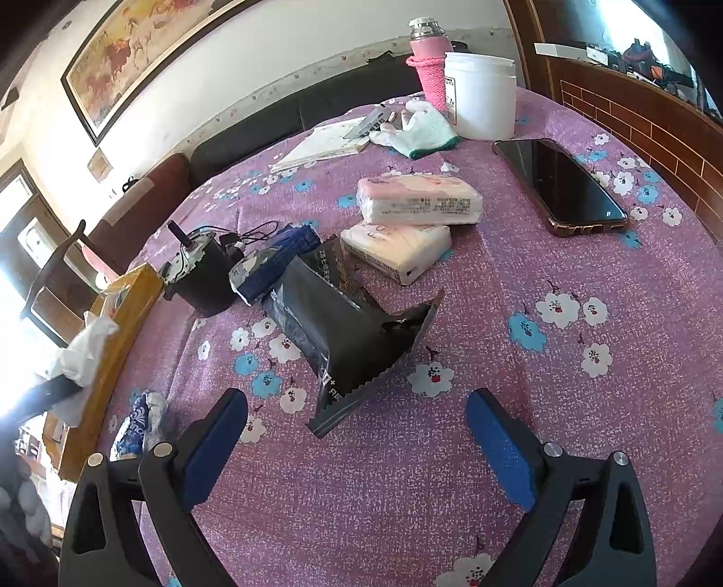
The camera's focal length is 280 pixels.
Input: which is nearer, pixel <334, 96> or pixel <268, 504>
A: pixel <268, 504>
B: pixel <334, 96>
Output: A
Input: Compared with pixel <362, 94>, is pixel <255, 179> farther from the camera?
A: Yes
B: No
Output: B
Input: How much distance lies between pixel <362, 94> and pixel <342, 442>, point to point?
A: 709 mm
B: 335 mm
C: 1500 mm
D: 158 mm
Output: C
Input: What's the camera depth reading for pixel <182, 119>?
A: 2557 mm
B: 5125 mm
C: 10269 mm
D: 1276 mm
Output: D
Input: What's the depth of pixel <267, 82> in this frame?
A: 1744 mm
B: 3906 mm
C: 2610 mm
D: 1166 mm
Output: D
